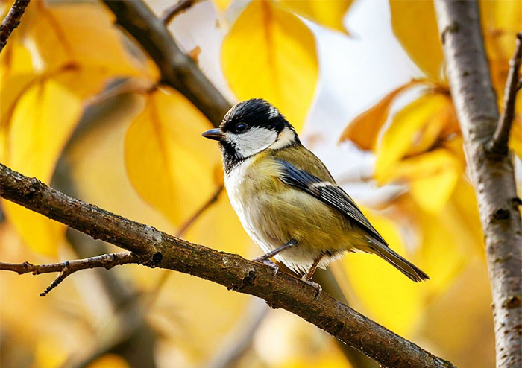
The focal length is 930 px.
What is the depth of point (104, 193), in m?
0.663
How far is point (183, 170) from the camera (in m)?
0.430
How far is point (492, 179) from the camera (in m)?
0.445
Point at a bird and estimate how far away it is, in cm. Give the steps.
Location: (291, 197)
Endpoints: (224, 118), (412, 279)
Apparent span = sqrt((412 - 224)**2 + (279 - 118)**2) = 248 px
Real span ~ 12.8 cm
Distance from the camera = focal length * real span / apparent span = 930 * 12.8 / 248 = 48.0 cm
